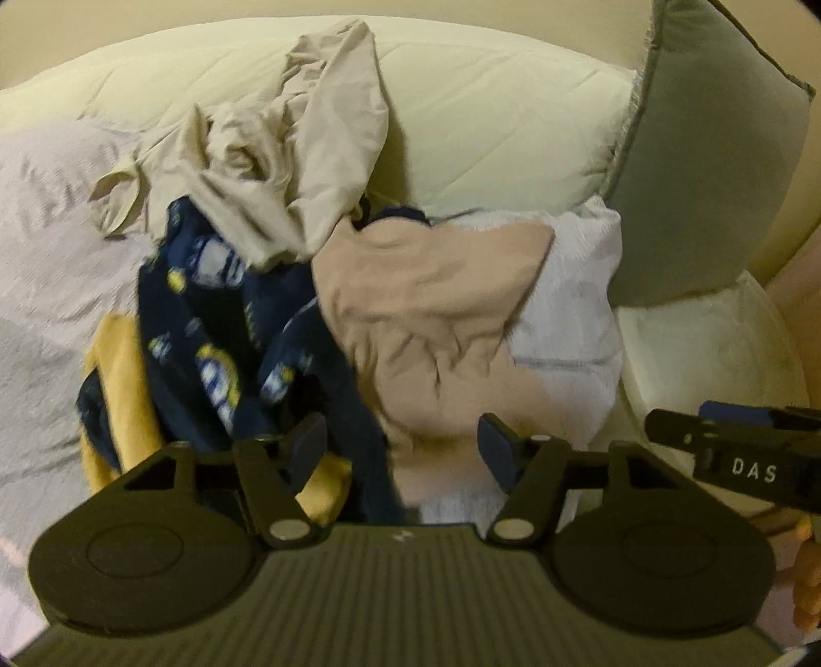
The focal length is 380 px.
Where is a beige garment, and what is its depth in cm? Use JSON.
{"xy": [417, 304], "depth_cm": 26.0}
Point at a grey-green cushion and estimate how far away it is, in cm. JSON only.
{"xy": [705, 163], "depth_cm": 27.9}
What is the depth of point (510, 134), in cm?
34.4
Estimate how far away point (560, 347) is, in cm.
34.5
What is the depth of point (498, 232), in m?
0.31
